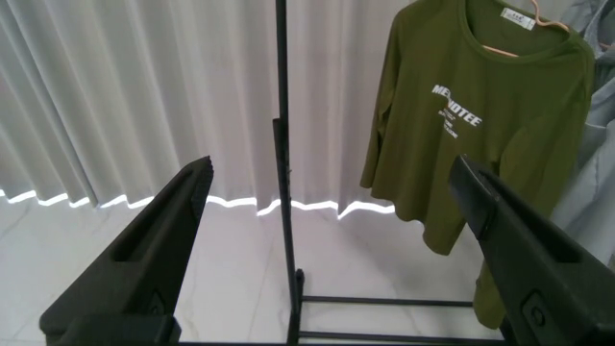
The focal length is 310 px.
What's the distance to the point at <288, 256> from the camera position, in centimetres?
Approximately 92.2 centimetres.
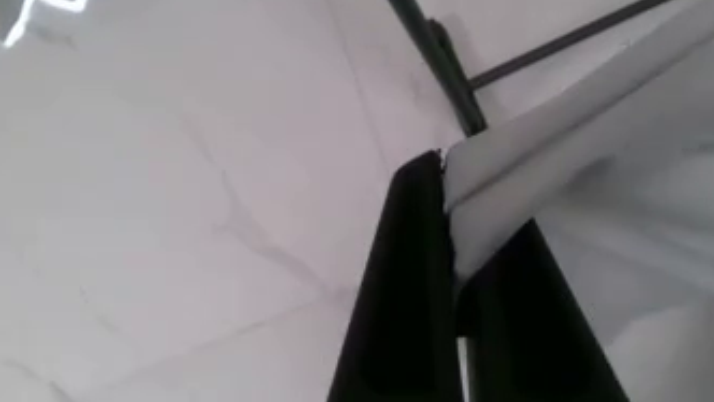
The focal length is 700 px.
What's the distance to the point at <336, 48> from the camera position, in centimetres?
Approximately 118.7 centimetres.
